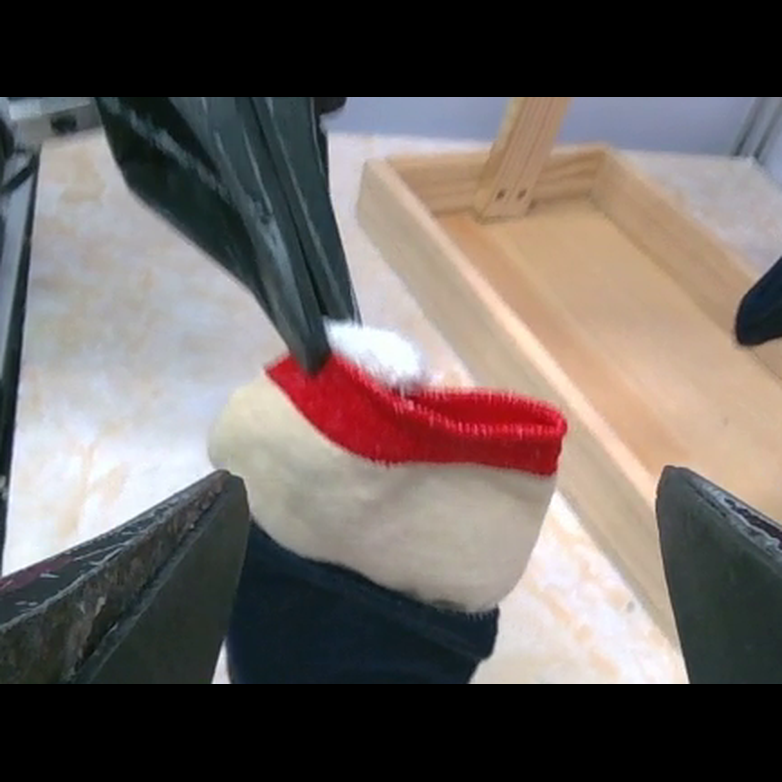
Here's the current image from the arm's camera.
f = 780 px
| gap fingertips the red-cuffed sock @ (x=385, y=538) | 2 cm |
